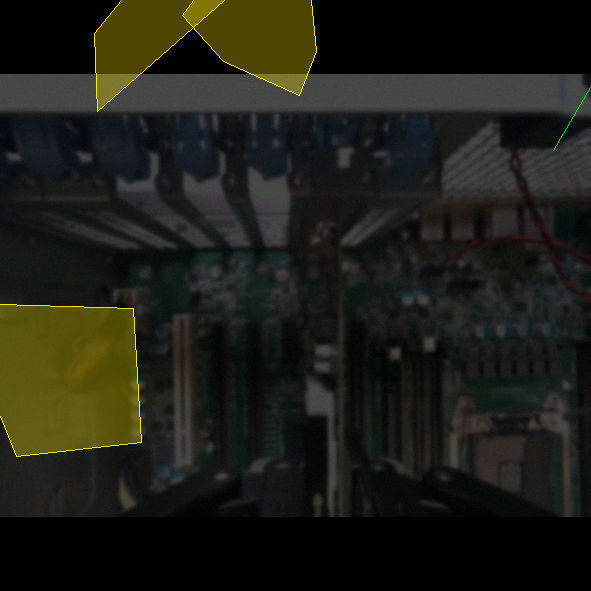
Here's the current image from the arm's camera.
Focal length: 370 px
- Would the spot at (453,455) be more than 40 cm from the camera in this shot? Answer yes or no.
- No
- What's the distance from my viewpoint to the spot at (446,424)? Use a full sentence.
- The spot at (446,424) appears at a camera distance of 22.2 cm.
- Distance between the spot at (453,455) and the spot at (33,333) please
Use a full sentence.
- The distance separating the spot at (453,455) and the spot at (33,333) is roughly 23.2 cm.
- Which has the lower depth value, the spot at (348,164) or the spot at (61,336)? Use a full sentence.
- Depth-wise, of the spot at (348,164) and the spot at (61,336), the nearer is the spot at (348,164).
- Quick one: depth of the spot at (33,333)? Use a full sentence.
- From the viewpoint of this photo, the spot at (33,333) is 14.7 cm away.
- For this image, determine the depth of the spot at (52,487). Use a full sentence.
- The spot at (52,487) lies at roughly 15.6 cm from the camera.
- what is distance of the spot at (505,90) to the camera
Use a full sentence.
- The depth of the spot at (505,90) is 7.3 cm.
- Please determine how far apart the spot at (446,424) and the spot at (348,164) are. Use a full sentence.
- Measured point to point, the spot at (446,424) and the spot at (348,164) are 17.9 cm apart.
